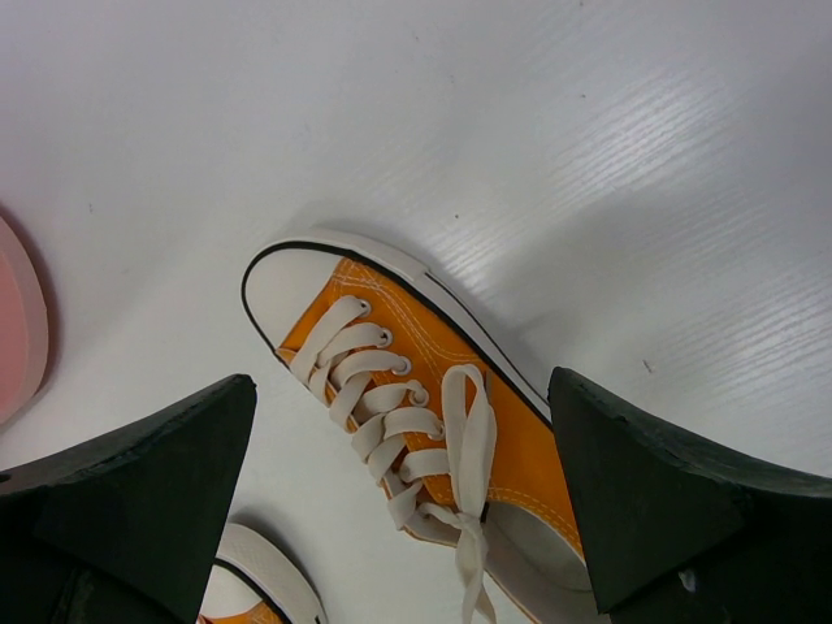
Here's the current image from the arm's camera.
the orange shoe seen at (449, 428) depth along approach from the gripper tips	22 millimetres
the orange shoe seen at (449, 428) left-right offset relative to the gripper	right 18 millimetres
